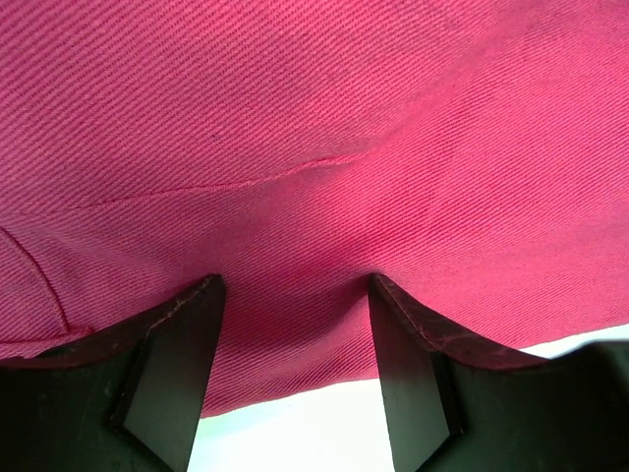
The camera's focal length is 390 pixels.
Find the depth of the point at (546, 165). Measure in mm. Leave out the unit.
141
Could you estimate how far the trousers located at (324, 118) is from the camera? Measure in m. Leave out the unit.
0.106
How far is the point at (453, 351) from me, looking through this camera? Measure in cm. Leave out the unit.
7.4
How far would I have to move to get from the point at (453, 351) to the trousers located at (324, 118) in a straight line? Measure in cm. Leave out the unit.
6.8
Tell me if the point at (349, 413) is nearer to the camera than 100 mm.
no
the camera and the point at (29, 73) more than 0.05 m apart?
yes
